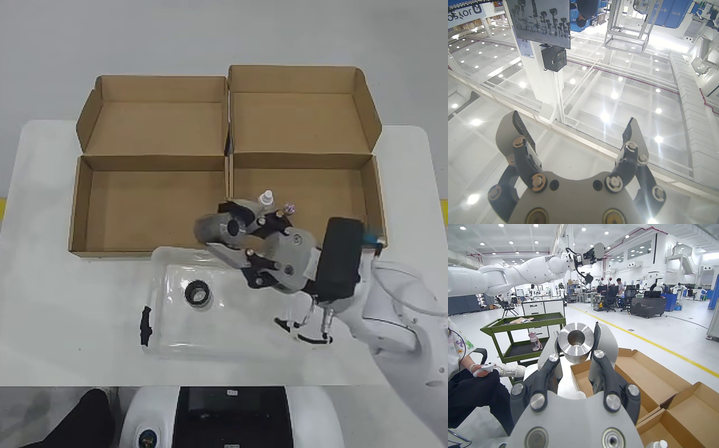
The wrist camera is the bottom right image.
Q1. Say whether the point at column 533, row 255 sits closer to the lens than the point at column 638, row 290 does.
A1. No.

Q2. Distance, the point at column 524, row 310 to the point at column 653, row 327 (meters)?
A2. About 2.89 m.

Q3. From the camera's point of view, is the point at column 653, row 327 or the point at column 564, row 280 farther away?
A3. The point at column 564, row 280.

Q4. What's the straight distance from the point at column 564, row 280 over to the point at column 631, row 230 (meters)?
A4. About 4.28 m.

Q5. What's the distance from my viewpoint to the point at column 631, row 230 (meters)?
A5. About 4.58 m.

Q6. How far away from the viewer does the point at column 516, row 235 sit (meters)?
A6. About 4.56 m.

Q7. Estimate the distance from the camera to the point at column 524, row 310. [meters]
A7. About 1.73 m.

